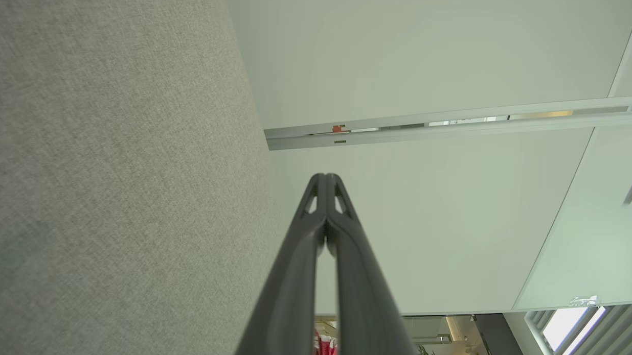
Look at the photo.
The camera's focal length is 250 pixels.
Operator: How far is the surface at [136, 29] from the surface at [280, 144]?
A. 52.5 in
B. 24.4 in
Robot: B.
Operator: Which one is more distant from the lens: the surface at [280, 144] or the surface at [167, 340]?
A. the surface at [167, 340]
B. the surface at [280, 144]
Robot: B.
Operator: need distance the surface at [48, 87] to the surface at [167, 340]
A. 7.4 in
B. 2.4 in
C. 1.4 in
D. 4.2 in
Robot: A.
